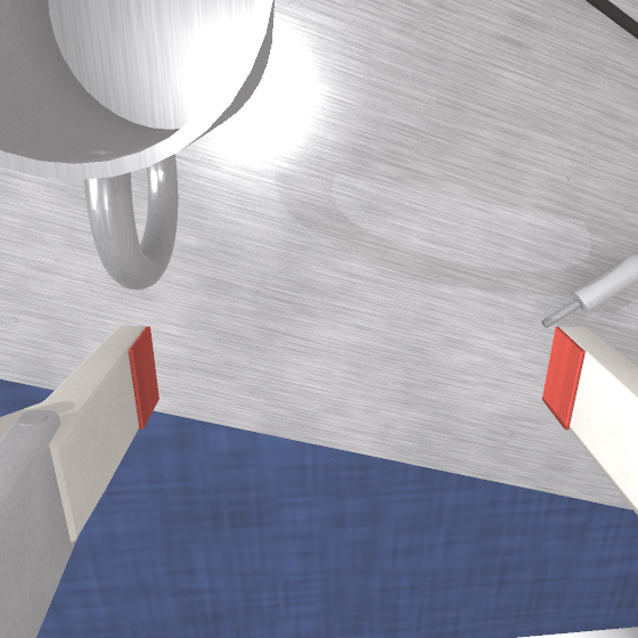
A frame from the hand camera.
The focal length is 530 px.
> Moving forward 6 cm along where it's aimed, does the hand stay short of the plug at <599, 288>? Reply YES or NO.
YES
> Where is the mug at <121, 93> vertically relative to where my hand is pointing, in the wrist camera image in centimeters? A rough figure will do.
up: 7 cm
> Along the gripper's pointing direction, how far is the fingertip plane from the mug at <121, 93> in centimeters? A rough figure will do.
8 cm
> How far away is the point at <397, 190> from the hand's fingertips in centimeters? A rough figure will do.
10 cm
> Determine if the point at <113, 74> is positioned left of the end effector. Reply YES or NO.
YES
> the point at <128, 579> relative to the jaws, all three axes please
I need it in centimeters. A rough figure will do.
left: 11 cm, then down: 17 cm, then forward: 8 cm
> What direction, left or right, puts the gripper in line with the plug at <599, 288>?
right
